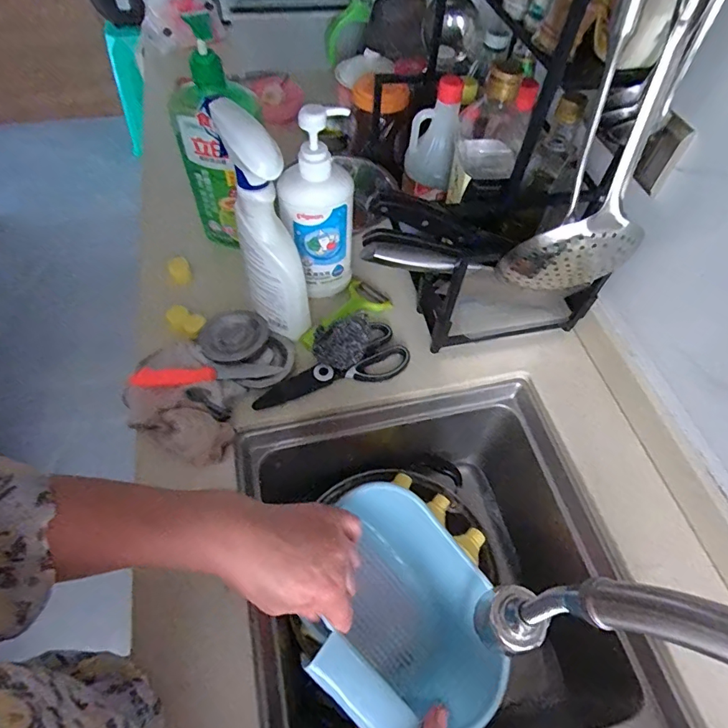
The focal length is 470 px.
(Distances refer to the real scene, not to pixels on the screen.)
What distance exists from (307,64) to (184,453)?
98.9 centimetres

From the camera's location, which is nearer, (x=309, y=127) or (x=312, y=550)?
(x=312, y=550)

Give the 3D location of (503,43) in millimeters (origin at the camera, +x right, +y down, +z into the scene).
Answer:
(183, -420, 618)

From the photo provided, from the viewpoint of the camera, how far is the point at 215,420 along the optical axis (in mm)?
532

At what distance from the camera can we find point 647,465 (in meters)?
0.55

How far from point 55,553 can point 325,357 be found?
324 millimetres

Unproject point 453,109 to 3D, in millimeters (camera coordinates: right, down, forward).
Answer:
(108, -305, 565)

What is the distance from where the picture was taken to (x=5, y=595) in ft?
1.00

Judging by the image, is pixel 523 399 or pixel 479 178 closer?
pixel 479 178

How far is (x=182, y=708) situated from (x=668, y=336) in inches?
24.98

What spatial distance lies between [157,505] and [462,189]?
443 millimetres

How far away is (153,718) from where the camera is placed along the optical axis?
370 mm

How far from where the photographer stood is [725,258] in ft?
1.68

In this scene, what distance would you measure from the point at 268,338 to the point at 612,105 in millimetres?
442

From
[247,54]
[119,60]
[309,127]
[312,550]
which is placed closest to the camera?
[312,550]

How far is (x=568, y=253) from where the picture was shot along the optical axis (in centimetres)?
45.8

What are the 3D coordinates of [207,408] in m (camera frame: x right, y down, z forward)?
(-0.176, 0.050, 0.535)

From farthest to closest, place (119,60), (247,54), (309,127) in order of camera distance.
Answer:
(119,60)
(247,54)
(309,127)

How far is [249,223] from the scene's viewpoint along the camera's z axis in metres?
0.50

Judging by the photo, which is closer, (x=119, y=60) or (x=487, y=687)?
(x=487, y=687)

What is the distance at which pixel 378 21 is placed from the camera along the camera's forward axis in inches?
30.16

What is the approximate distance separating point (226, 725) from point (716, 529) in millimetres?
516

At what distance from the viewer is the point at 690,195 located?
20.23 inches
